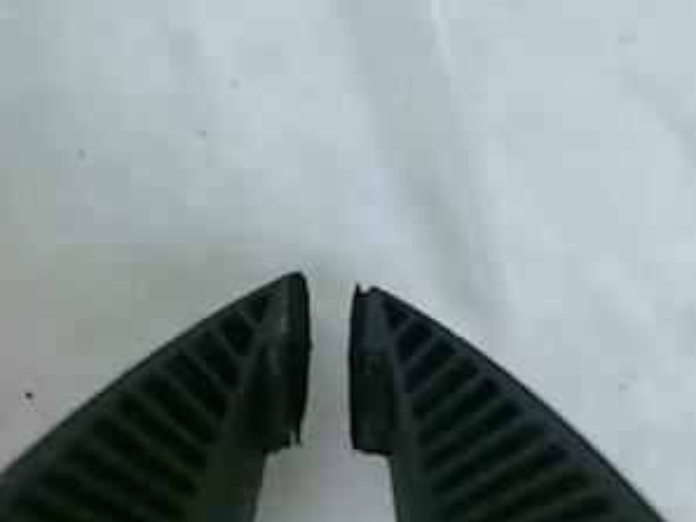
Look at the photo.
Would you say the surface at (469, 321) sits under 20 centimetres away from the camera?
yep

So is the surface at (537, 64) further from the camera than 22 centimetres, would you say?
nope

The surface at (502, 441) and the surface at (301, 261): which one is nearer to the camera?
the surface at (502, 441)

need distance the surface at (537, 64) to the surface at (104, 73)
5.6 centimetres

